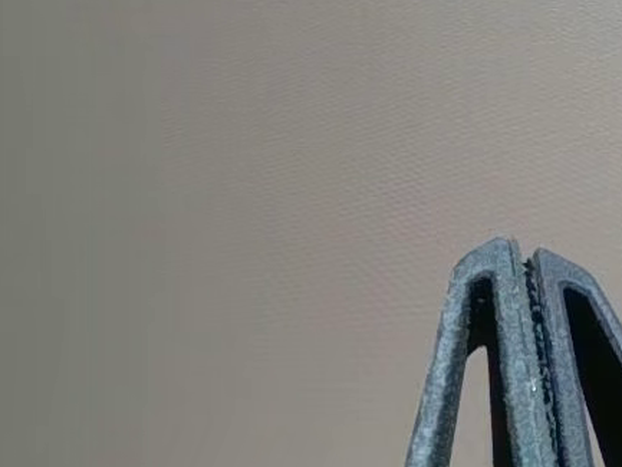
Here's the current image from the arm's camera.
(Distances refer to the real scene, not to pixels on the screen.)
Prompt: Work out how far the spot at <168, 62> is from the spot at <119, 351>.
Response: 0.178 m.

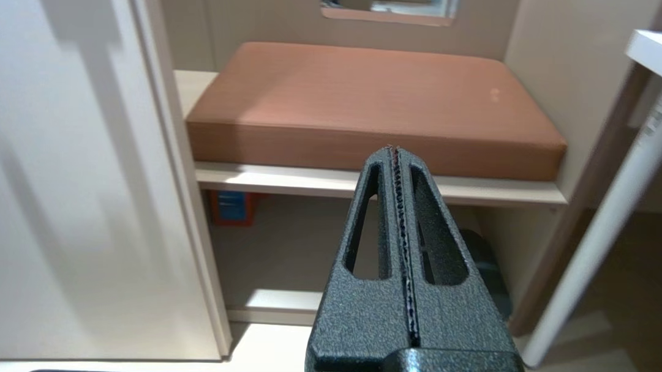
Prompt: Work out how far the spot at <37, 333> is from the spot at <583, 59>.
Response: 1.163 m.

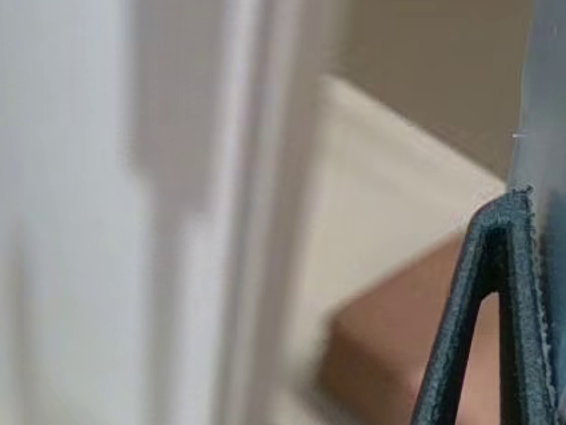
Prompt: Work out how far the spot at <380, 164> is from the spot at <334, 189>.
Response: 0.085 m.

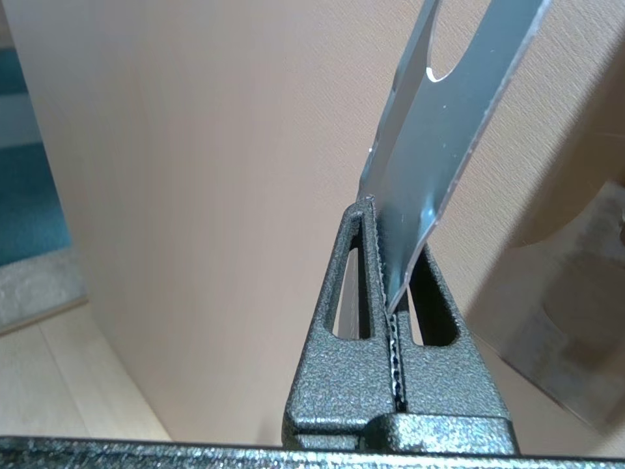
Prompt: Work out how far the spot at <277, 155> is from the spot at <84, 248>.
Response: 0.790 m.

